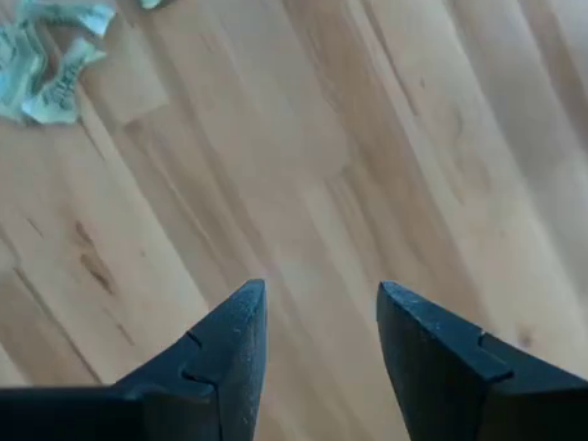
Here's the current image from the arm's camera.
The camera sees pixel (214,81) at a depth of 260 mm.
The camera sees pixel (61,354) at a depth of 275 mm.
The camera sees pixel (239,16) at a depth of 256 mm.
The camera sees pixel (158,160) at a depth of 264 mm.
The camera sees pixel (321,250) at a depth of 277 mm.
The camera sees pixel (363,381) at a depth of 290 mm.
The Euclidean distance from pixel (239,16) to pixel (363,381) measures 253 mm.
